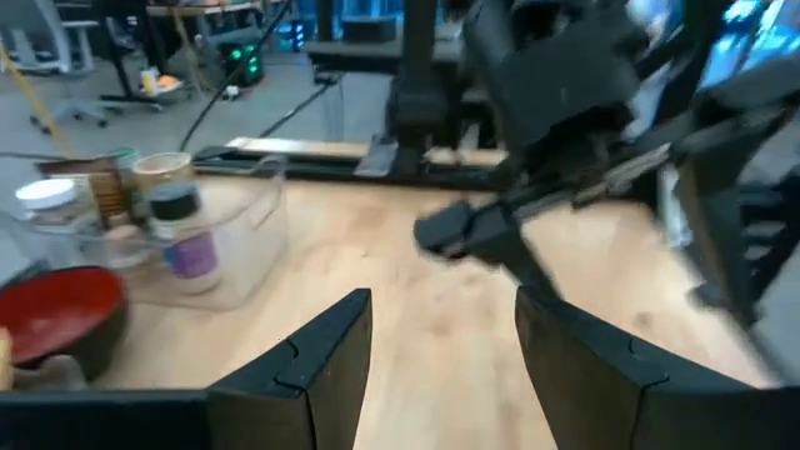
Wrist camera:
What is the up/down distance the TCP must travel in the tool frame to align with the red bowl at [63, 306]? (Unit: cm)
down by 12.8
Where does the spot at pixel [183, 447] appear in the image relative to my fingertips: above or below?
below
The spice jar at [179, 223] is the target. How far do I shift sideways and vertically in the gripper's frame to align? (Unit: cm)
left by 22.4; down by 6.9
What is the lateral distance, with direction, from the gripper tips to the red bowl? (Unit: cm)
left by 30.9
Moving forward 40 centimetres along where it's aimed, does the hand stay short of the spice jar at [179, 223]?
no
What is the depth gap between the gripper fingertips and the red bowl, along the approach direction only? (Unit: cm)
20.9
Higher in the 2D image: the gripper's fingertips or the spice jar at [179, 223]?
the spice jar at [179, 223]
